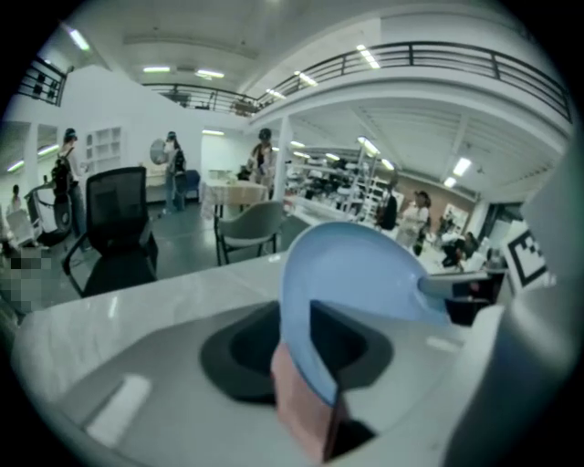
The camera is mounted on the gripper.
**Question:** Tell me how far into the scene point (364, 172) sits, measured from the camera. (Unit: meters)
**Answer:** Roughly 1.988 m.

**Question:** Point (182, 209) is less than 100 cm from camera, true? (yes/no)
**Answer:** no

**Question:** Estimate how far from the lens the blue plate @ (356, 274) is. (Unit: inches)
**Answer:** 6.0 in, roughly.

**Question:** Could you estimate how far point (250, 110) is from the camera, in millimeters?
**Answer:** That's 3885 mm.

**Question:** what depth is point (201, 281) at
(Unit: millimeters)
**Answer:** That's 257 mm.

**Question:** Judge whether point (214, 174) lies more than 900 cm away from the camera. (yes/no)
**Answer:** no

